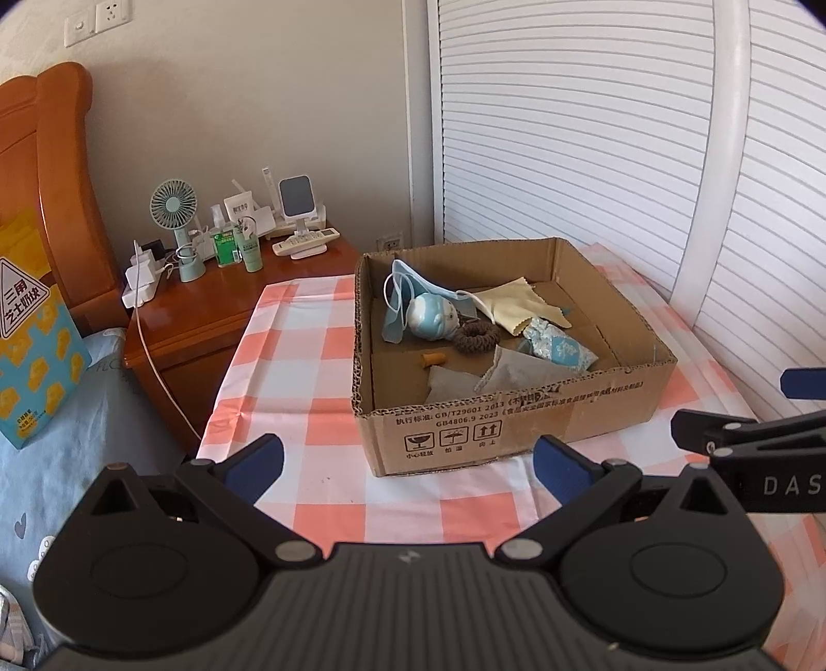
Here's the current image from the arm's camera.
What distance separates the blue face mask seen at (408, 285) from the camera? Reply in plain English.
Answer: The depth of the blue face mask seen at (408, 285) is 40 cm.
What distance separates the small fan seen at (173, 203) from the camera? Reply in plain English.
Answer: The depth of the small fan seen at (173, 203) is 62 cm.
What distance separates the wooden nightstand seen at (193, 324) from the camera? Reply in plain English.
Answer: The depth of the wooden nightstand seen at (193, 324) is 57 cm.
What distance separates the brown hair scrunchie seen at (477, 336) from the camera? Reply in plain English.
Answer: The depth of the brown hair scrunchie seen at (477, 336) is 36 cm.
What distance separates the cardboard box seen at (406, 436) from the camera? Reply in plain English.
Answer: The depth of the cardboard box seen at (406, 436) is 26 cm.
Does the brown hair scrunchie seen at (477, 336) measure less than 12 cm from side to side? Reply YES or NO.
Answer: YES
